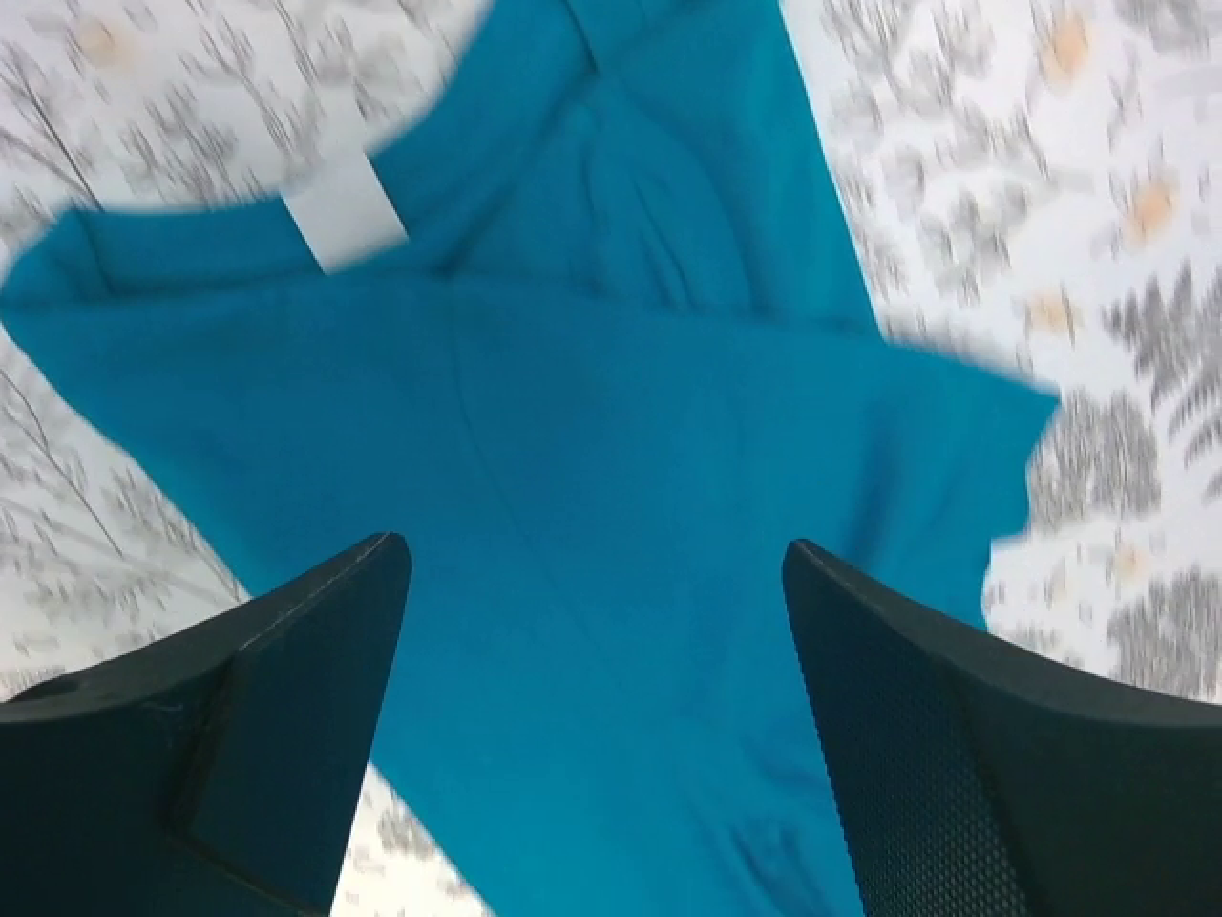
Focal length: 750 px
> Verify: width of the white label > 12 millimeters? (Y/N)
Y.
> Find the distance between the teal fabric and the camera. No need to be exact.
About 227 millimeters.
